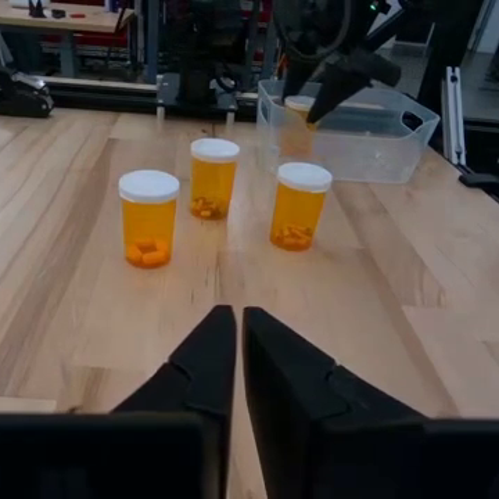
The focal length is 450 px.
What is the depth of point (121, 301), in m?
0.33
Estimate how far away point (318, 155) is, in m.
0.54
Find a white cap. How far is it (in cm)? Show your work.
Position in the image: (147, 186)
Endpoints: (119, 187), (178, 187)
Size in the image = 178 - 119 = 59 px
Actual size ≈ 4.4 cm
Distance from the camera = focal length * actual size / size in the image = 450 * 4.4 / 59 = 33.6 cm
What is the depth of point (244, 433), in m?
0.25
